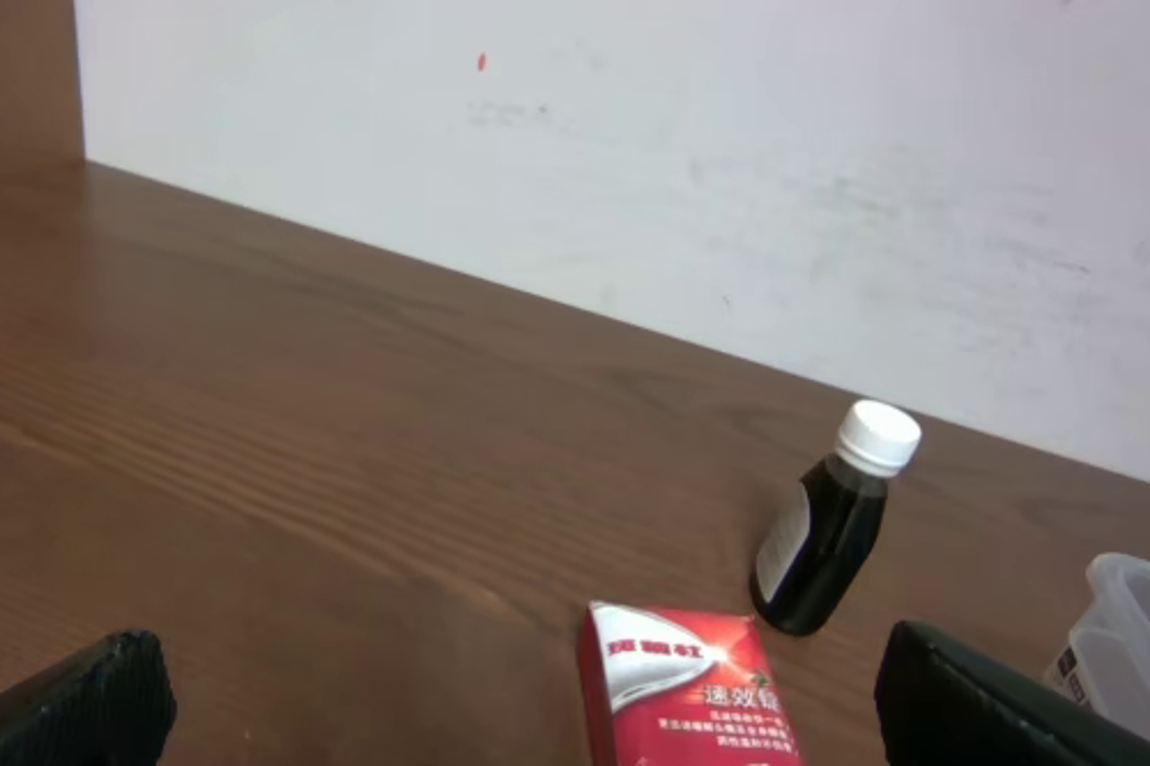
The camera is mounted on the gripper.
Comparing the white cap with the small red carton, the nearer to the camera is the small red carton.
Going straight from the white cap @ (877, 433) to the small red carton @ (693, 739) covers 14.8cm.
The photo places the dark bottle at a depth of 32.8cm.
The white cap is roughly 2.9cm across.
End to end, the dark bottle spans about 11.5cm.
